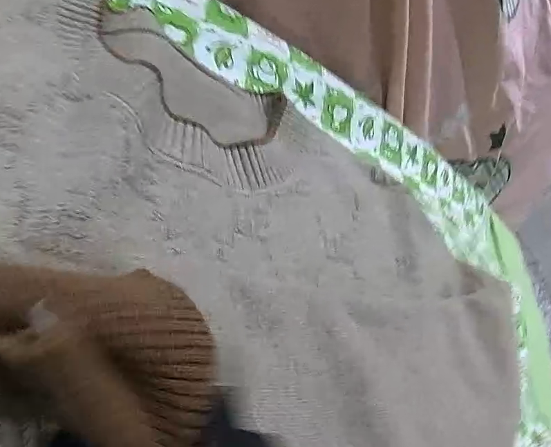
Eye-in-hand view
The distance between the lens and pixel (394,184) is 341 millimetres.
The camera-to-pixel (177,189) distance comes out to 179 millimetres.
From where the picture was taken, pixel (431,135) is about 466 millimetres away.
